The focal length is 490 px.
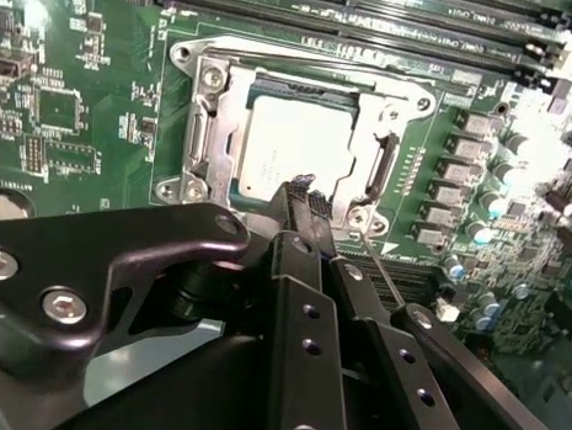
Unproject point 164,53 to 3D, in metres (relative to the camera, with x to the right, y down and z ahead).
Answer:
(-0.045, -0.059, 0.179)

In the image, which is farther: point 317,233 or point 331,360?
point 317,233

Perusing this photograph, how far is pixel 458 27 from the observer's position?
0.18 metres

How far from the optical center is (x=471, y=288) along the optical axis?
0.24 m

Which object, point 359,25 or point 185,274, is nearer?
point 185,274

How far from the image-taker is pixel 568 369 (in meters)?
0.24

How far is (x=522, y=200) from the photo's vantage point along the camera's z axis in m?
0.22

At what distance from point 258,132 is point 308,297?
10.2 centimetres

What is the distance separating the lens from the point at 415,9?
0.580 ft

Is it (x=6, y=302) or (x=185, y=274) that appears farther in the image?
(x=185, y=274)

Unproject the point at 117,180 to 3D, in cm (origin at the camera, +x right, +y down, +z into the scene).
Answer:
(-7.0, -1.4, 20.1)

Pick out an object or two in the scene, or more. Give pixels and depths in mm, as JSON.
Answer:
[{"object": "lowered cpu cover", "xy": [204, 131], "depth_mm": 187}]

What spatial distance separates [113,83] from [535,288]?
21.6cm

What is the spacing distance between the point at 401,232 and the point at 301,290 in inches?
5.19

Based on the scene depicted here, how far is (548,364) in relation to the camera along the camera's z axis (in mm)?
260

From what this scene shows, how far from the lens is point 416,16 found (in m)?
0.18

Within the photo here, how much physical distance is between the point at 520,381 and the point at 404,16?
0.19m

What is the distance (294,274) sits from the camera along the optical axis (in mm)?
111
